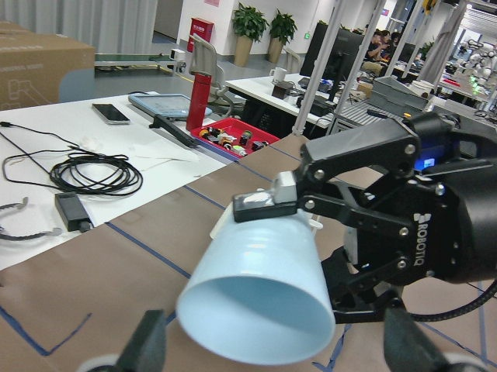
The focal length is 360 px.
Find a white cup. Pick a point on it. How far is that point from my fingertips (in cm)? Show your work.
Where the fingertips would meet: at (278, 316), depth ~ 16.0 cm
White cup: at (254, 305), depth ~ 23.3 cm
Forward = object depth - fingertip depth = 23.3 - 16.0 = 7.3 cm
Right of the fingertips ~ -1.0 cm
Down from the fingertips ~ 1.9 cm
Straight-line distance = sqrt(forward**2 + right**2 + down**2) = sqrt(7.3**2 + (-1.0)**2 + 1.9**2) = 7.6 cm
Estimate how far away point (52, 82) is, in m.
2.72
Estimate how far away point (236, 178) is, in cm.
99.7
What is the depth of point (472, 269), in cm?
21.6
